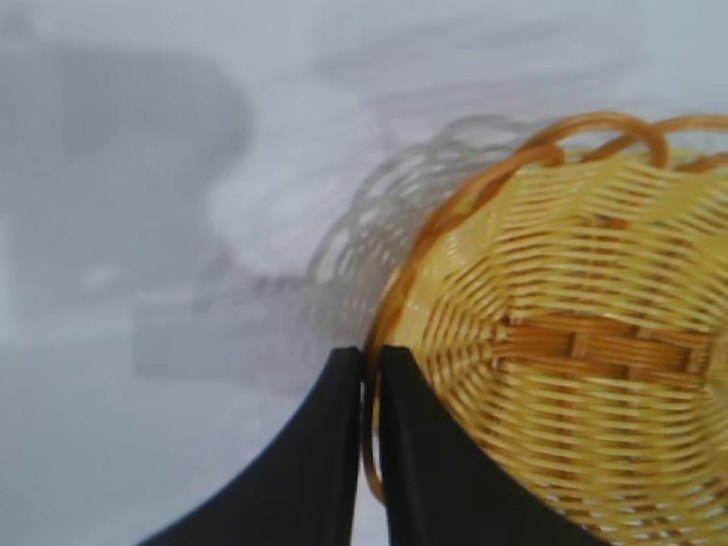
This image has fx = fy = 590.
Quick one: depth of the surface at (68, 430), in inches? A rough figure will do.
6
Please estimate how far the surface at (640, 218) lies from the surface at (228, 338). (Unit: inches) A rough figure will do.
5
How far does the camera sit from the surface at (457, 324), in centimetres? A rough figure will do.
17
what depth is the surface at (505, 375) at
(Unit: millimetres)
176
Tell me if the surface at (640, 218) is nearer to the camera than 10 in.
Yes
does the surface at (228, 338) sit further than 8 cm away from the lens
Yes
